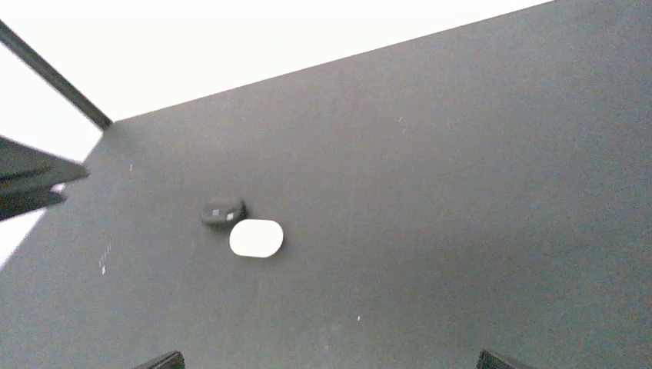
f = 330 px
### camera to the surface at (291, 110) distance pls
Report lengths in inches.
21.8 in or so.

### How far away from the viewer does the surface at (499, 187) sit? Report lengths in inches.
The depth is 13.1 in.

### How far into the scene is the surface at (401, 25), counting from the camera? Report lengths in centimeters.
Its depth is about 55.7 cm.

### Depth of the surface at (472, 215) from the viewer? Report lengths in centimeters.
32.3 cm.

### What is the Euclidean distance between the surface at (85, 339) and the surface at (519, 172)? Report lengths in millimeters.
Looks like 533 mm.

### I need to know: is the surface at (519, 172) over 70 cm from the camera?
nope

